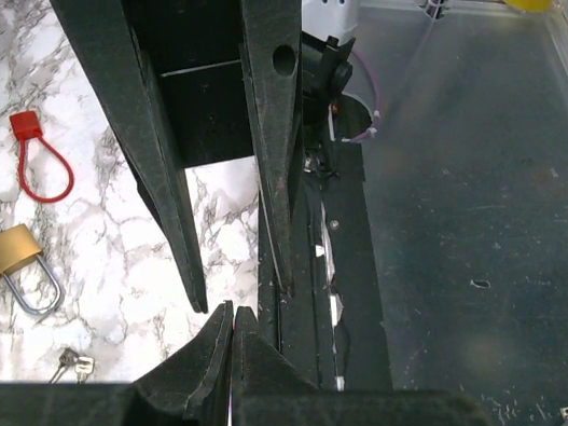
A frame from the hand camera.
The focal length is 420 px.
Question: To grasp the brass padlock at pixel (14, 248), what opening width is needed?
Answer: 4.7 cm

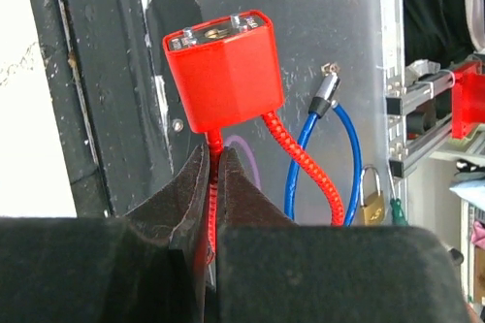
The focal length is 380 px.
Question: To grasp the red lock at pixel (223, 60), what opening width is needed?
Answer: 3.2 cm

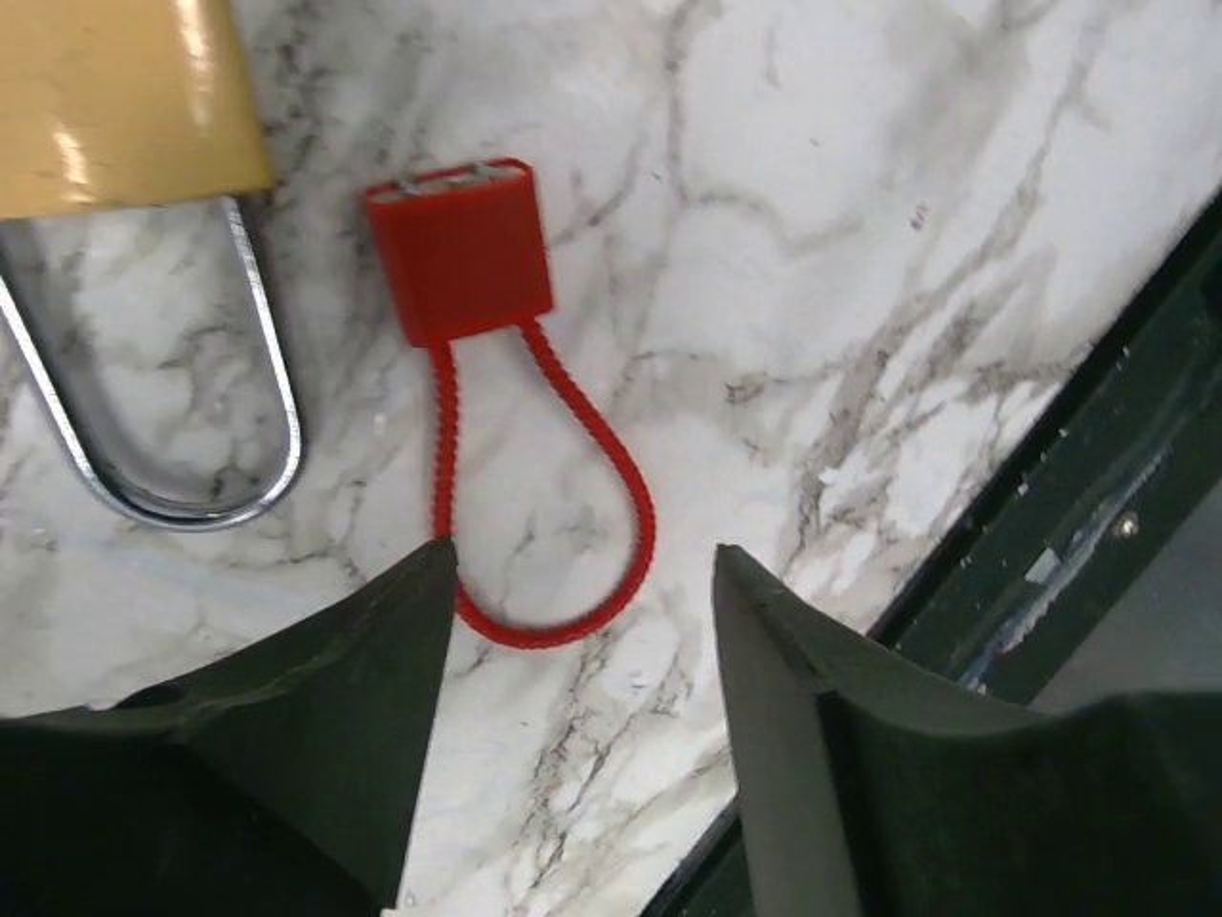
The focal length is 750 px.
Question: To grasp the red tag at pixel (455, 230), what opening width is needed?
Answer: 3.2 cm

